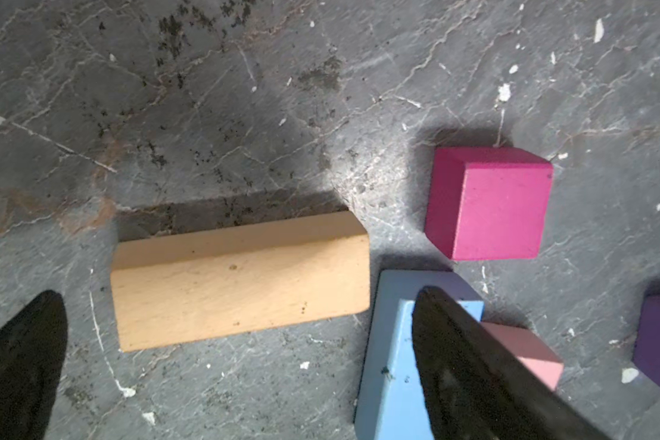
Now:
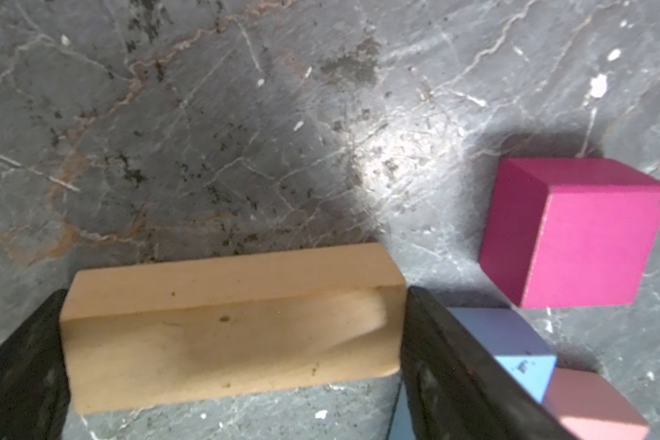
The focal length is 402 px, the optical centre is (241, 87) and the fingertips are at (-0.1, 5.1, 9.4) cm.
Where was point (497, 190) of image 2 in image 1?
[434, 173]
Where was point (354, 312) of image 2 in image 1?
[331, 259]
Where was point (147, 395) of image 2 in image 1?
[175, 333]
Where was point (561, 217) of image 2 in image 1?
[476, 187]
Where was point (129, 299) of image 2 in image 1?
[156, 252]
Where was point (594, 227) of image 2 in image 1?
[501, 195]
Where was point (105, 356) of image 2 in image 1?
[143, 301]
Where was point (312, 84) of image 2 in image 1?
[292, 90]
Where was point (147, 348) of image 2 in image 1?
[175, 293]
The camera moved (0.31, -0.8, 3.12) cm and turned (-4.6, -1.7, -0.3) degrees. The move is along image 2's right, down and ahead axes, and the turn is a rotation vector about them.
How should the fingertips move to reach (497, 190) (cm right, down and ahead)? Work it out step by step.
In image 1: (434, 173)
Lens distortion: small
With the camera's turn undone = (434, 173) rotated by (4.6, 1.7, 0.3) degrees = (446, 142)
Shift in x = 446 - 497 = -51 px
Pixels from centre = 446 - 241 = 205 px
Depth = (focal length · move right - pixels from centre · move ahead) / shift = (402 · 0.31 - 205 · 3.12) / (-51) = (124.62 - 639.6) / (-51) = -514.98 / (-51) = 10.1 cm
Right of the camera ≈ 6.5 cm
Down from the camera ≈ 2.4 cm
From the fingertips = (right, down, depth) - fingertips = (6.5, 2.4, 10.1) - (-0.1, 5.1, 9.4) = (6.6, -2.7, 0.7) cm
Between the fingers? no
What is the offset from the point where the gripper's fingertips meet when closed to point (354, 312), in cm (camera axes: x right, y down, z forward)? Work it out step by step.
In image 1: (331, 259)
Lens distortion: small
With the camera's turn undone = (331, 259) rotated by (4.6, 1.7, 0.3) degrees = (340, 224)
Shift in y = 224 - 312 = -88 px
Pixels from centre = 224 - 87 = 137 px
Depth = (focal length · move down - pixels from centre · move ahead) / shift = (402 · (-0.8) - 137 · 3.12) / (-88) = (-321.6 - 427.44) / (-88) = -749.04 / (-88) = 8.5 cm
Right of the camera ≈ 2.4 cm
Down from the camera ≈ 4.5 cm
From the fingertips = (right, down, depth) - fingertips = (2.4, 4.5, 8.5) - (-0.1, 5.1, 9.4) = (2.5, -0.6, -0.9) cm
Between the fingers? maybe
